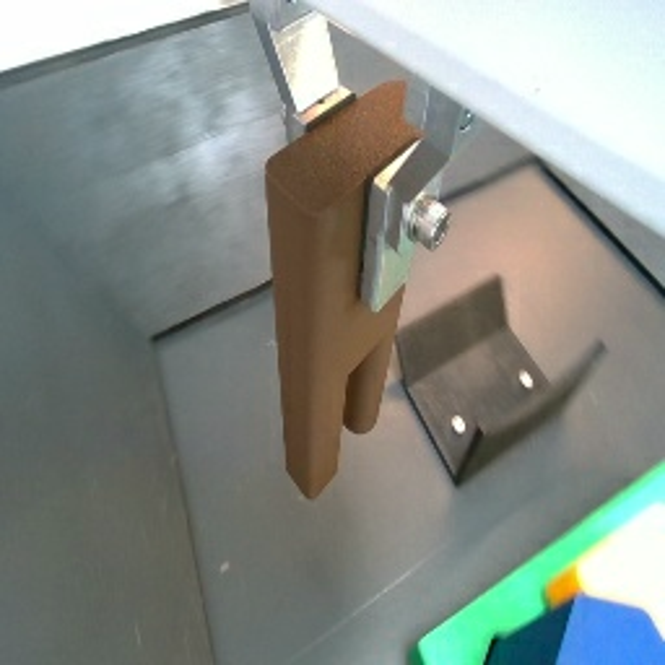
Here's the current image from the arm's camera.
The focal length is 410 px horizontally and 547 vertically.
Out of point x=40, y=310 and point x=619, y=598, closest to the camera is point x=619, y=598.
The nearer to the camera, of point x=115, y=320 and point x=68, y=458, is point x=68, y=458.
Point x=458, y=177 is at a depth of 19.3 inches.
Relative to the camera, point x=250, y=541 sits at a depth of 12.6 inches.
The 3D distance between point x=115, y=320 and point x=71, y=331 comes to 1.8 inches.
